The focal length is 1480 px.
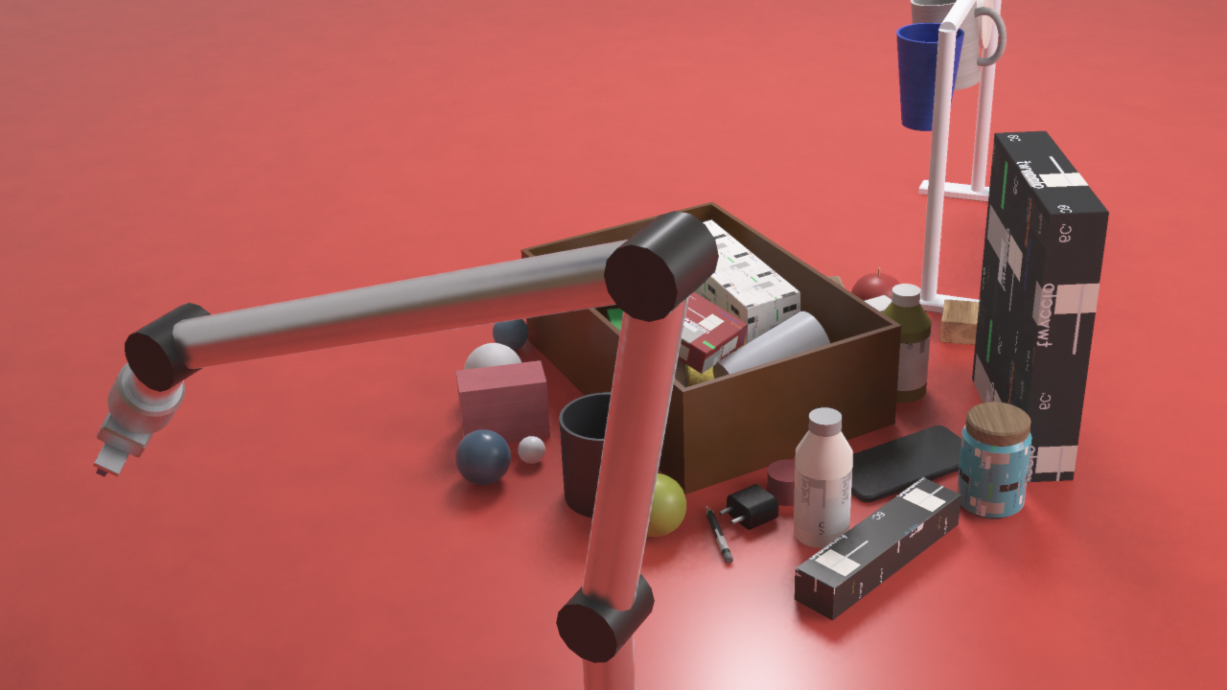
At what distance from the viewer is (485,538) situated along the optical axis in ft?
4.72

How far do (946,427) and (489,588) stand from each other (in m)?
0.52

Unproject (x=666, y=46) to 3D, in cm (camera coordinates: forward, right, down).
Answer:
(277.1, 9.9, -55.8)

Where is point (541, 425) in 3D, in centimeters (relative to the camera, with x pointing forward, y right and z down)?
(158.5, -7.7, 8.7)

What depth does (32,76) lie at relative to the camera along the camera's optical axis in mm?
2760

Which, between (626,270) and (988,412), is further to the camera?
(988,412)

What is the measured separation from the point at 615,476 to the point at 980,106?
3.952ft

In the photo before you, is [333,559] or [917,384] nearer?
[333,559]

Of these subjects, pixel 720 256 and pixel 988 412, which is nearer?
pixel 988 412

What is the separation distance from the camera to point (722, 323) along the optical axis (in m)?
1.57

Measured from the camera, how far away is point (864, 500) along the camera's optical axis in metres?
1.46

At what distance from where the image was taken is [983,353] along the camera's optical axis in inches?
63.23

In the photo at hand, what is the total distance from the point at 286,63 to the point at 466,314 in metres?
1.89

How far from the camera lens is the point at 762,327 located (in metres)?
1.61

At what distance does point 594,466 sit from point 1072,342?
18.49 inches

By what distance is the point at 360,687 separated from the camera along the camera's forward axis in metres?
1.26

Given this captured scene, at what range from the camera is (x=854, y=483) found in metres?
1.48
